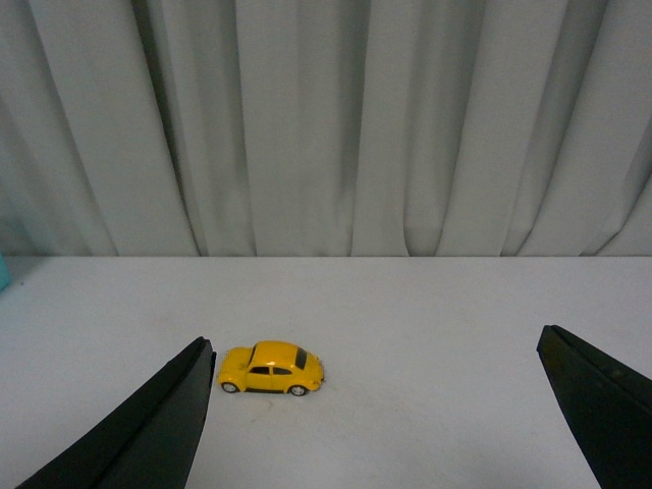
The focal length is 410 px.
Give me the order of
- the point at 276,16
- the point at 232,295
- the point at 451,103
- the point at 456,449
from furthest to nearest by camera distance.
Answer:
1. the point at 232,295
2. the point at 451,103
3. the point at 276,16
4. the point at 456,449

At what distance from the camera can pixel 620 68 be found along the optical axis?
41.6cm

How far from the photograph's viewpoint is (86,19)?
410 mm

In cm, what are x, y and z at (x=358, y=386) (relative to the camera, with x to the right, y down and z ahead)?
(3.2, 13.8, 40.8)

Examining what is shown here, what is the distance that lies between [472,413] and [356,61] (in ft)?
1.251

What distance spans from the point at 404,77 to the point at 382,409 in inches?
13.34

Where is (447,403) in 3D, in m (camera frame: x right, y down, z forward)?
(0.116, 0.148, 0.387)

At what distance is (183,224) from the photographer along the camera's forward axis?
56.4cm

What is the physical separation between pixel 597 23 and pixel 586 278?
320mm

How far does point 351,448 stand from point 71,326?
0.367 m

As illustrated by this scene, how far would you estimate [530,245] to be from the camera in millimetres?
569

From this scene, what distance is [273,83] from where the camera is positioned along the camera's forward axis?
1.437 feet

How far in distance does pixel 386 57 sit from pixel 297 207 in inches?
8.32

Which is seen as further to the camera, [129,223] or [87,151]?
[129,223]

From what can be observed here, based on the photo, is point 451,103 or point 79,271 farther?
point 79,271

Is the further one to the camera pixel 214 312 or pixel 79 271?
pixel 79 271

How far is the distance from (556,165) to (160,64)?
1.592 feet

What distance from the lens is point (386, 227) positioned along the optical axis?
54.9 centimetres

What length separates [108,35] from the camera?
0.419 metres

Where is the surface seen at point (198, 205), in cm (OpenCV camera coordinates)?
(-17.3, -6.0, 54.7)

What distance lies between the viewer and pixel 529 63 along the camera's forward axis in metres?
0.415

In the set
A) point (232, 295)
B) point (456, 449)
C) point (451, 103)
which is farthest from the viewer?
point (232, 295)

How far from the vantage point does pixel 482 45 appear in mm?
414
